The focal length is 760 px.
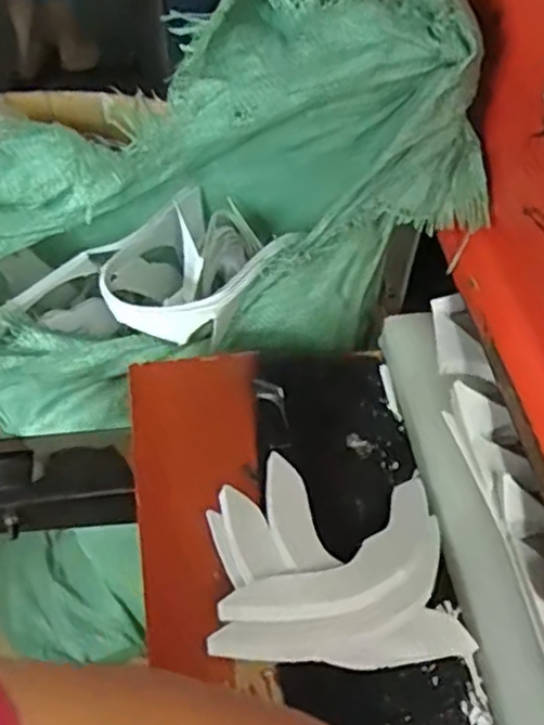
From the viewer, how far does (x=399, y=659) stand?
496 millimetres

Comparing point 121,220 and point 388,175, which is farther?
point 121,220

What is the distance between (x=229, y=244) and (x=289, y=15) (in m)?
0.238

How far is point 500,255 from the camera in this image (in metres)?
0.581

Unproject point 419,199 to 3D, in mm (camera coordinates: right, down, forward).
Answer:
(116, -127, 587)

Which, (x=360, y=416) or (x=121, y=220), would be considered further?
(x=121, y=220)

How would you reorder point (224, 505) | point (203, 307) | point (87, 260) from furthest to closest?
point (87, 260), point (203, 307), point (224, 505)

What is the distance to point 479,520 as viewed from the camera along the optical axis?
0.546 metres

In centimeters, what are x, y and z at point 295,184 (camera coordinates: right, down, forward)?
(2.4, -17.5, 74.6)

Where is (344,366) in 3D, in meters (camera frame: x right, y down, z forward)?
(0.064, 0.004, 0.660)

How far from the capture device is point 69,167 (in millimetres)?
606

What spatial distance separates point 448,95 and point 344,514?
31.3 centimetres

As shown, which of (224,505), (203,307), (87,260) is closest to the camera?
(224,505)

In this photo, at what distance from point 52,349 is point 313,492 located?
261mm

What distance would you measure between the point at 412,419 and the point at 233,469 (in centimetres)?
15.6

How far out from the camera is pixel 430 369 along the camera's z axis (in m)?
0.629

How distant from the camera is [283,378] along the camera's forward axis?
2.081 ft

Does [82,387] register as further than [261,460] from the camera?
Yes

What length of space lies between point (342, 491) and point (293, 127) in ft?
0.977

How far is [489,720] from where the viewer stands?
486mm

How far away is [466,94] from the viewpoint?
534 millimetres

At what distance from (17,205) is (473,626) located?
48.5cm

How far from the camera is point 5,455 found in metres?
0.610
